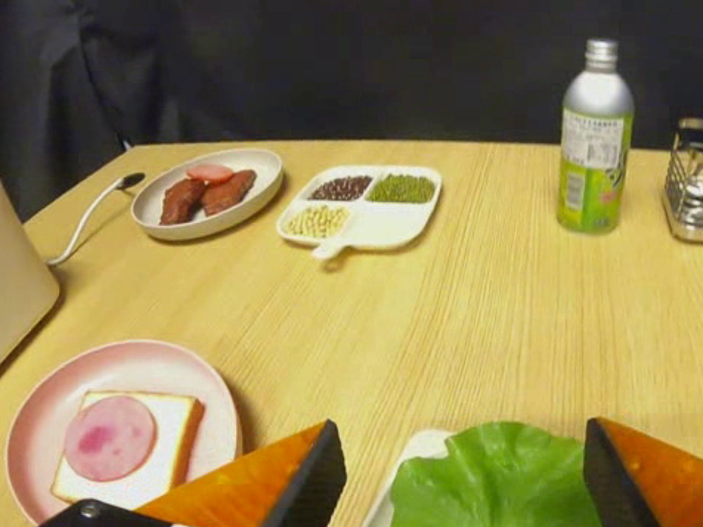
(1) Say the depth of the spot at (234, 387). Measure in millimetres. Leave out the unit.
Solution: 350
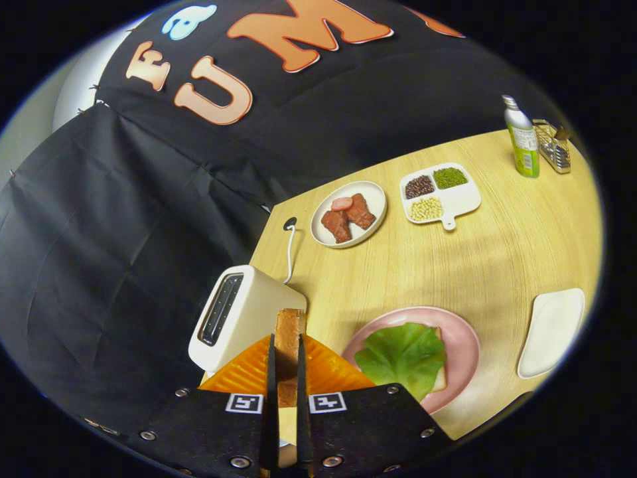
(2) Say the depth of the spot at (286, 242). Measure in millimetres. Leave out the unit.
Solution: 642
